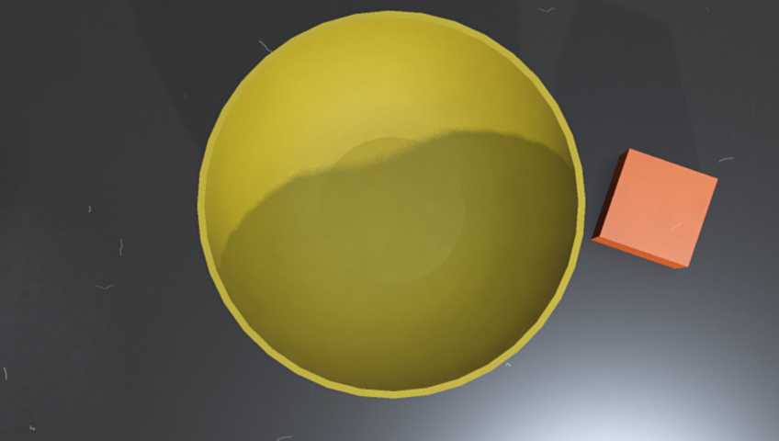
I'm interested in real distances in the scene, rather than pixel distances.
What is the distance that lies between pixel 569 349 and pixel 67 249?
0.778 ft

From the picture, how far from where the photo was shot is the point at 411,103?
37.66 inches

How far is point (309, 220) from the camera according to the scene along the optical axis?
0.96 metres

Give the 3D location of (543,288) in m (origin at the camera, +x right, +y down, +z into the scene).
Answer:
(0.068, 0.030, 0.919)

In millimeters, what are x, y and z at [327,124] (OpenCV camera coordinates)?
(-29, -44, 957)

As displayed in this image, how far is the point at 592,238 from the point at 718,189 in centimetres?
6.4

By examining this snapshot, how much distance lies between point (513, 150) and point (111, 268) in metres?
0.19

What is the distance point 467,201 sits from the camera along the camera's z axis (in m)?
0.96

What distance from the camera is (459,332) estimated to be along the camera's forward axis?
93.9cm

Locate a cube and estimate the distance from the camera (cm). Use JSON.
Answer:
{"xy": [654, 209], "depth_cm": 92.2}

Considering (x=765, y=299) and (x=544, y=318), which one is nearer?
(x=544, y=318)

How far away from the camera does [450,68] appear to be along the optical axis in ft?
3.08

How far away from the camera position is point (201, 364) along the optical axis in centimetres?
96.1

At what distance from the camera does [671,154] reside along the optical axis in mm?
965

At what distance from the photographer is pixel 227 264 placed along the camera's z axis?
918mm

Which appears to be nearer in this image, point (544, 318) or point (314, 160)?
point (544, 318)

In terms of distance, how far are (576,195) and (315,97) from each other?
13.0 centimetres
